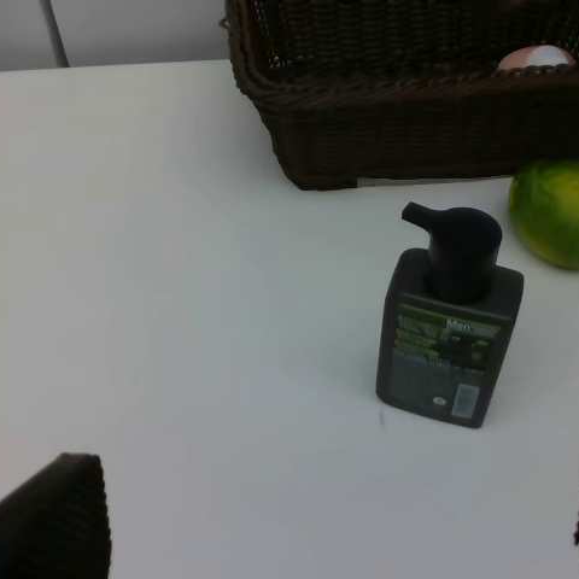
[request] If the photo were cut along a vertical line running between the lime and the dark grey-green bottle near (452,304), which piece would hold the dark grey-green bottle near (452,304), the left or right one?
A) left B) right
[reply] A
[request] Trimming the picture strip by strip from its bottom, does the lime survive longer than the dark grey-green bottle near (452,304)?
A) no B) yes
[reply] B
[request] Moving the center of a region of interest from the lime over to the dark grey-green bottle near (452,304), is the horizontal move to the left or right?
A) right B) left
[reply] B
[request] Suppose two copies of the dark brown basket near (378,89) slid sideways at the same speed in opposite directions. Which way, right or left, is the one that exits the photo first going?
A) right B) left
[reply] A
